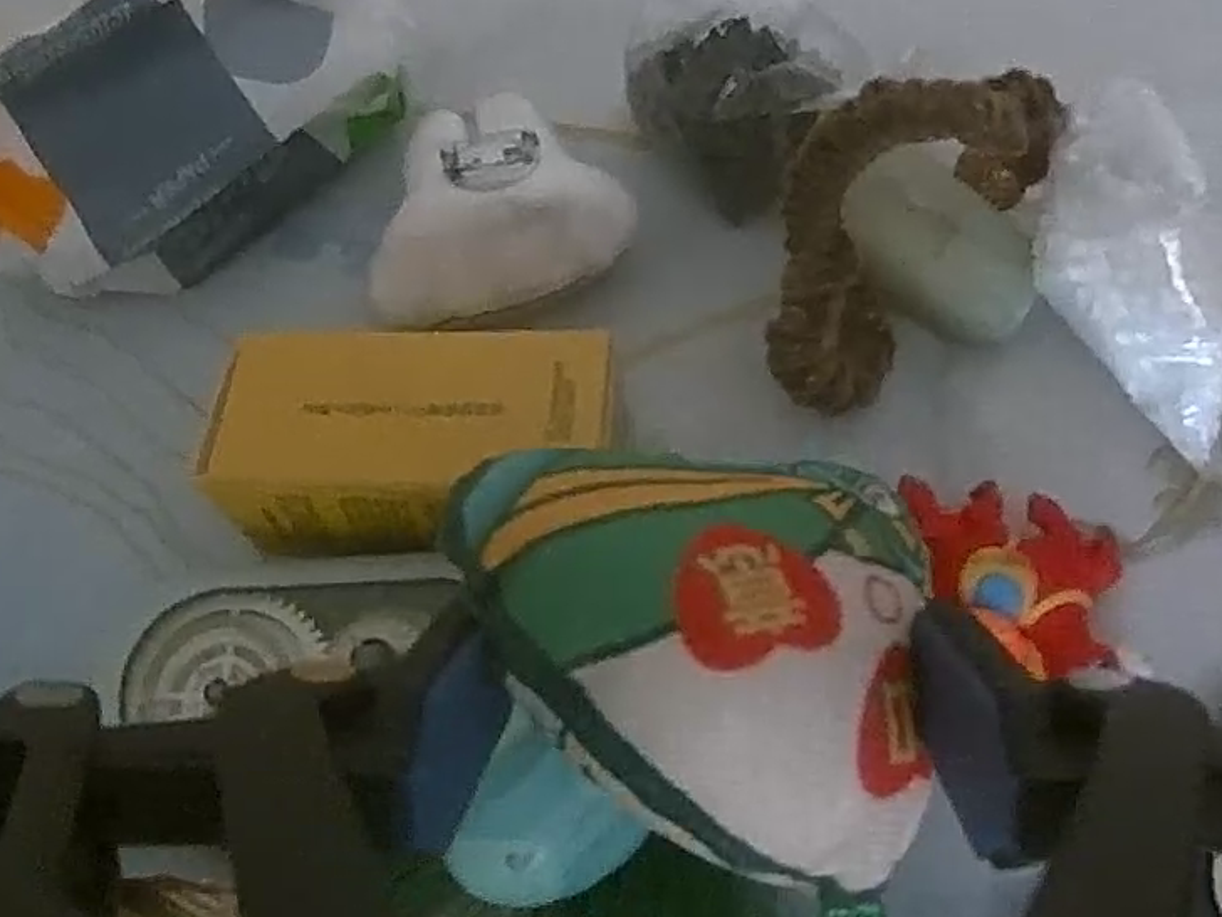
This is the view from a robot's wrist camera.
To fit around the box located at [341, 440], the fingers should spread 3.7 cm.
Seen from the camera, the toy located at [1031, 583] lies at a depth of 20.1 cm.
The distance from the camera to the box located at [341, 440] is 20.2 cm.
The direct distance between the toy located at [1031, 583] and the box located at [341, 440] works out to 11.8 cm.
